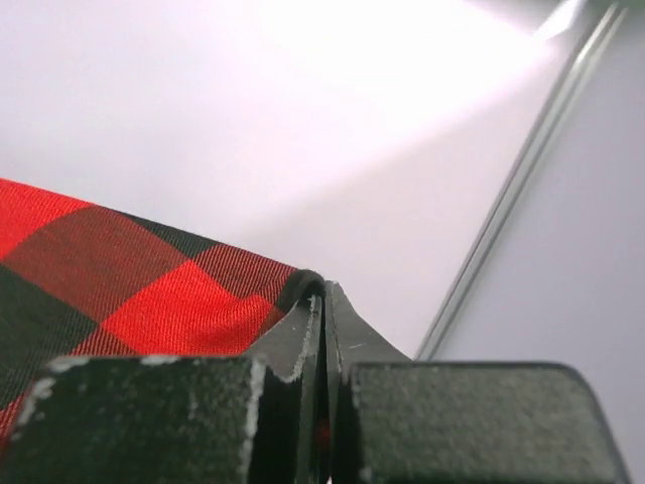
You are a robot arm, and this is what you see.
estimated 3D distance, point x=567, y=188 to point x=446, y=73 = 9.9 inches
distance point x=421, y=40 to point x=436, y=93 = 3.1 inches
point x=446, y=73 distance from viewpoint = 23.6 inches
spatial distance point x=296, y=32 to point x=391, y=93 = 6.7 inches
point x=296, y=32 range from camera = 23.2 inches
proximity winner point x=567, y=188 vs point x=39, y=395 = Point x=39, y=395
